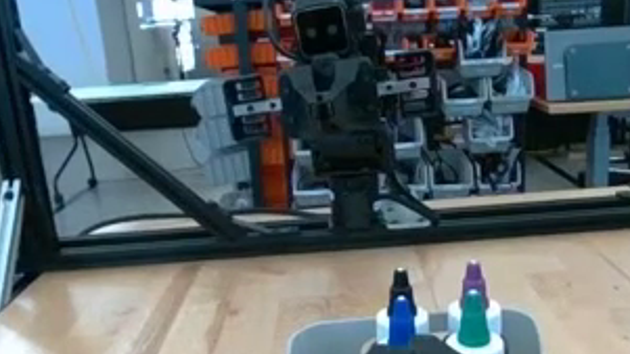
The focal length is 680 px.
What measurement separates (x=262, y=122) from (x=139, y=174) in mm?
177

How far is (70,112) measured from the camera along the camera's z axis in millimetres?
732

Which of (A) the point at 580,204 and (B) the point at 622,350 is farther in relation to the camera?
(A) the point at 580,204

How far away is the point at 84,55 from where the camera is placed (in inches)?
194.57

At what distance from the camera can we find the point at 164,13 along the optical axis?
4.918 m

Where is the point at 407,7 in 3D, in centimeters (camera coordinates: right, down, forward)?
(29.8, -54.0, 223.8)

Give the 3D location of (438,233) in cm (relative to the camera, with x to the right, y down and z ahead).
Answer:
(13.8, 6.4, 75.2)

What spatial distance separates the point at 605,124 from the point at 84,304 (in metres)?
2.255

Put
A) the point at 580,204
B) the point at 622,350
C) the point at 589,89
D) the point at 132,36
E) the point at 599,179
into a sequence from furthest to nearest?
1. the point at 132,36
2. the point at 599,179
3. the point at 589,89
4. the point at 580,204
5. the point at 622,350

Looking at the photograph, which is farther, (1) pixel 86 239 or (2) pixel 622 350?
(1) pixel 86 239

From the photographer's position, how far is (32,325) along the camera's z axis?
2.047 ft

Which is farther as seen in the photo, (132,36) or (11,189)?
(132,36)

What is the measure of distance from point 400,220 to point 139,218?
358mm

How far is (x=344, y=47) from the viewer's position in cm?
60.2

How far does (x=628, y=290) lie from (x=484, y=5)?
69.90 inches

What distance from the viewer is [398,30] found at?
2.245 m

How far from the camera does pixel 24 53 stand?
724 mm

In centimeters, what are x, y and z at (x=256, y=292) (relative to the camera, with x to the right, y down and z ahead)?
(-5.7, 11.3, 65.9)

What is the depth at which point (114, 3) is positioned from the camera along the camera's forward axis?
16.117 ft

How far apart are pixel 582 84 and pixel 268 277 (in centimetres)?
184.7

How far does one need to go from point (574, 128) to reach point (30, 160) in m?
2.415

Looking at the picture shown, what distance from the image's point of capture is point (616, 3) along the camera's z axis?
148.01 inches

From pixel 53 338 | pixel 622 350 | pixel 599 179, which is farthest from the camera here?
pixel 599 179
